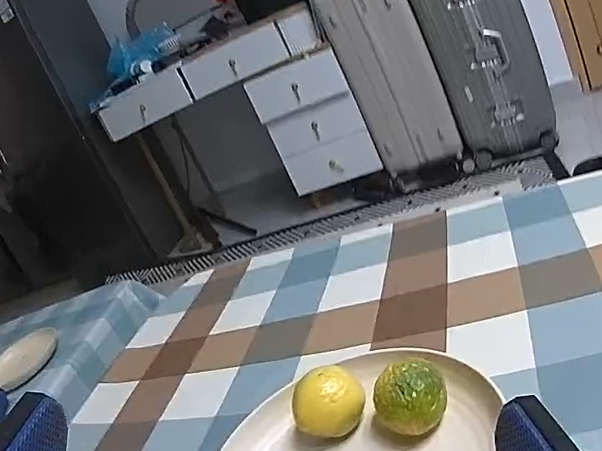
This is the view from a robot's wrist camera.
Is the yellow lemon narrower than 100 millimetres or not?
[A] No
[B] Yes
Answer: [B] Yes
what move in the camera's directions, left/right, up/down and forward/back, gets the green-yellow citrus at (411,397) to where the yellow lemon at (327,402) is?
[A] right: 47 millimetres; down: 10 millimetres; forward: 32 millimetres
[B] left: 47 millimetres; down: 10 millimetres; forward: 32 millimetres
Answer: [B] left: 47 millimetres; down: 10 millimetres; forward: 32 millimetres
